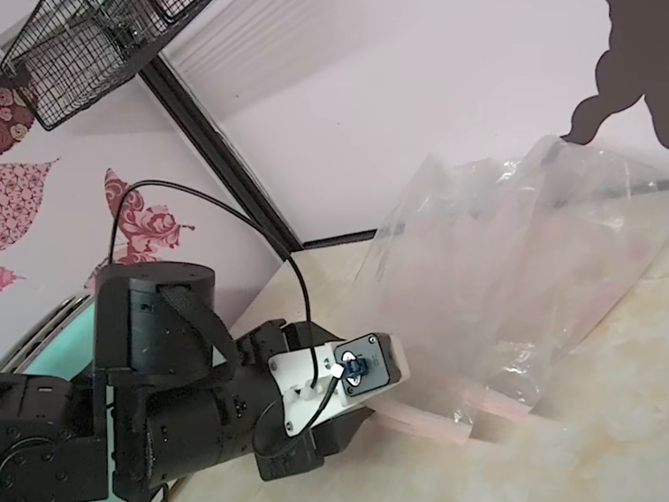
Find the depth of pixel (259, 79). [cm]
77 cm

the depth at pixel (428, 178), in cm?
70 cm

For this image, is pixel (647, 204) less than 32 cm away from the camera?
no

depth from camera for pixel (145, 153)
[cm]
86 cm

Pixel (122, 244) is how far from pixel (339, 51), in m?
0.39 m

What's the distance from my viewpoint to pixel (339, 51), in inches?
26 in

